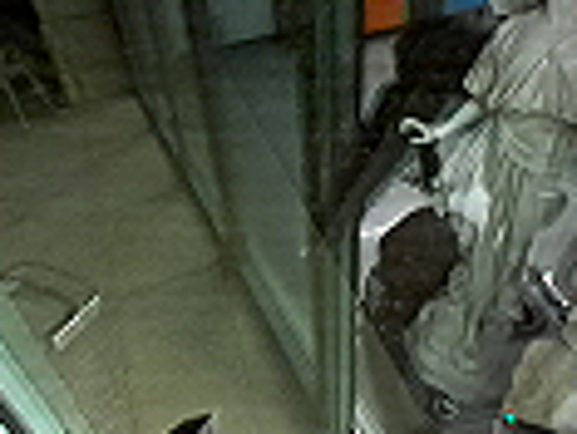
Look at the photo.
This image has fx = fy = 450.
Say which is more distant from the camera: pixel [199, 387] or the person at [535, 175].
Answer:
Pixel [199, 387]
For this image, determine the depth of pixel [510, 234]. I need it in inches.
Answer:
45.3 inches
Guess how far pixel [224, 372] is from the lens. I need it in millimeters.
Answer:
2079 millimeters
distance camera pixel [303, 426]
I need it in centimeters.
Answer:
201.1 centimeters
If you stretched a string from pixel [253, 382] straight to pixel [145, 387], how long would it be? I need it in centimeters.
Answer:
50.4 centimeters
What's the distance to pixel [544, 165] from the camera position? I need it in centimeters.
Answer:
104.2 centimeters
